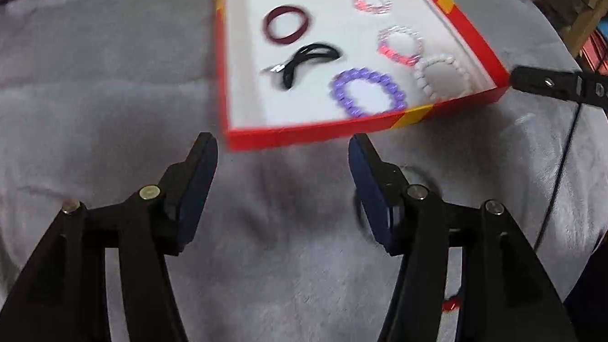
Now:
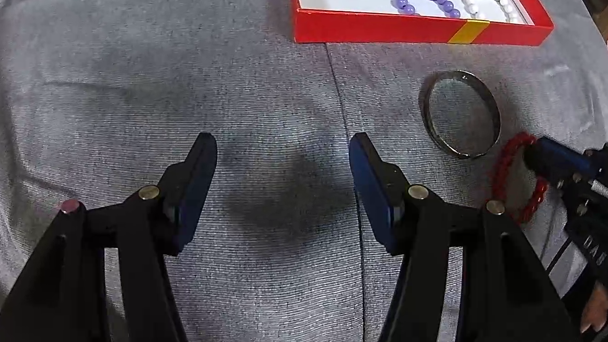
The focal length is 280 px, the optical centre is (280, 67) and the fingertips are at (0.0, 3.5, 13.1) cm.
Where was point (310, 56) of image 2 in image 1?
[245, 167]
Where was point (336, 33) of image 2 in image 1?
[269, 145]
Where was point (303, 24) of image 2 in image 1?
[235, 143]
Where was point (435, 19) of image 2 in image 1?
[372, 119]
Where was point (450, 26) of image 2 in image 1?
[390, 118]
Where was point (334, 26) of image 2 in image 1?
[266, 141]
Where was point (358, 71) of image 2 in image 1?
[291, 181]
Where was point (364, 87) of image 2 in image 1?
[297, 195]
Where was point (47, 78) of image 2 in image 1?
[20, 183]
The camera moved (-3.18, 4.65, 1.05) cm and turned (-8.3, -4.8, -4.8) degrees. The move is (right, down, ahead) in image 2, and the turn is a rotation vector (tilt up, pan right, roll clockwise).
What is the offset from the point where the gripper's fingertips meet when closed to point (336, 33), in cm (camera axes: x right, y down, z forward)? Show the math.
Same point in image 1: (269, 145)
Lens distortion: small
Corrected for the turn = (269, 145) rotated by (8.3, 4.8, 4.8) degrees = (288, 103)
Disparity in y = 103 - 33 = 70 px
Pixels from centre = 103 - 67 = 36 px
Depth = (focal length * move down - pixels from centre * move ahead) / disparity = (280 * 4.65 - 36 * 1.05) / 70 = (1302 - 37.8) / 70 = 1264.2 / 70 = 18.1 cm
Right of the camera = (x - centre x) * depth / focal length = (336 - 280) * 18.1 / 280 = 3.6 cm
Down from the camera = (y - centre y) * depth / focal length = (33 - 67) * 18.1 / 280 = -2.2 cm
From the fingertips = (right, down, depth) - fingertips = (3.6, -2.2, 18.1) - (0.0, 3.5, 13.1) = (3.6, -5.7, 5.0) cm
Between the fingers? no
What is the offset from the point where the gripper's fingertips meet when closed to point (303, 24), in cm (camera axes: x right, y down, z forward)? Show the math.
Same point in image 1: (235, 143)
Lens distortion: small
Corrected for the turn = (235, 143) rotated by (8.3, 4.8, 4.8) degrees = (255, 97)
Disparity in y = 97 - 24 = 73 px
Pixels from centre = 97 - 67 = 30 px
Depth = (focal length * move down - pixels from centre * move ahead) / disparity = (280 * 4.65 - 30 * 1.05) / 73 = (1302 - 31.5) / 73 = 1270.5 / 73 = 17.4 cm
Right of the camera = (x - centre x) * depth / focal length = (303 - 280) * 17.4 / 280 = 1.4 cm
Down from the camera = (y - centre y) * depth / focal length = (24 - 67) * 17.4 / 280 = -2.7 cm
From the fingertips = (right, down, depth) - fingertips = (1.4, -2.7, 17.4) - (0.0, 3.5, 13.1) = (1.4, -6.2, 4.3) cm
Between the fingers? no
